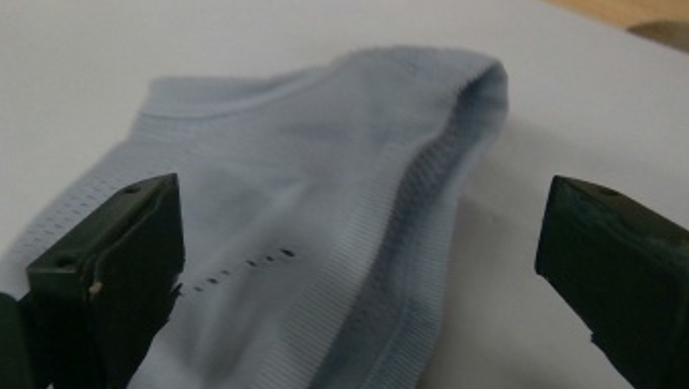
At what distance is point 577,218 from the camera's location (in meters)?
0.09

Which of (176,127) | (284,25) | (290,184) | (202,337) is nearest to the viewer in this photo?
(202,337)

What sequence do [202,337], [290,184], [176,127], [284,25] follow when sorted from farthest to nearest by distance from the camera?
1. [284,25]
2. [176,127]
3. [290,184]
4. [202,337]

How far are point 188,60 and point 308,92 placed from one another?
0.07m

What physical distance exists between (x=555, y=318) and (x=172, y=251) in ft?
0.38

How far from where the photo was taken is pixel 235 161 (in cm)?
16.9

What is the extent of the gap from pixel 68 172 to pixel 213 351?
0.388 ft

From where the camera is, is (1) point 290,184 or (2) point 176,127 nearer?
(1) point 290,184

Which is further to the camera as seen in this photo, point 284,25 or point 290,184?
point 284,25

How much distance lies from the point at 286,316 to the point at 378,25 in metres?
0.14

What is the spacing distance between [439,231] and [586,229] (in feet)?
0.20

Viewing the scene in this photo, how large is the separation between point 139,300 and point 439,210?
99 millimetres

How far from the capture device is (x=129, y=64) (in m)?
0.21

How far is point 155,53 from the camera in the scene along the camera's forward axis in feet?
0.69

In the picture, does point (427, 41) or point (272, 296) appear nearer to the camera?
point (272, 296)

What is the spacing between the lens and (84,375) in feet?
0.21

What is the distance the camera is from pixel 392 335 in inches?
5.05

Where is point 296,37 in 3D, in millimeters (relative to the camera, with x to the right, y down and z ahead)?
(-23, -73, 203)

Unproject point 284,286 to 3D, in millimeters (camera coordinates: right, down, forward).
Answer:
(-18, 27, 133)

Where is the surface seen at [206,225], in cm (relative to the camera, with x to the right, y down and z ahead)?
(-5.0, 1.1, 15.9)

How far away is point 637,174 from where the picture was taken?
6.27 inches

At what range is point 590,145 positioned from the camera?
6.51 inches

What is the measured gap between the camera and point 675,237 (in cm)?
7.2
